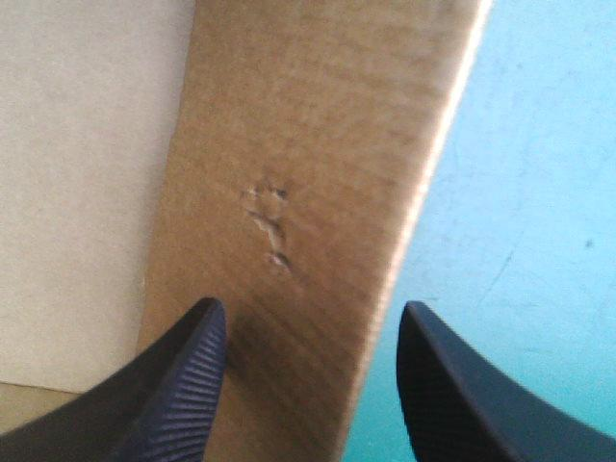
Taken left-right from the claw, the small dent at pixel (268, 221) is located 1.1 cm to the left.
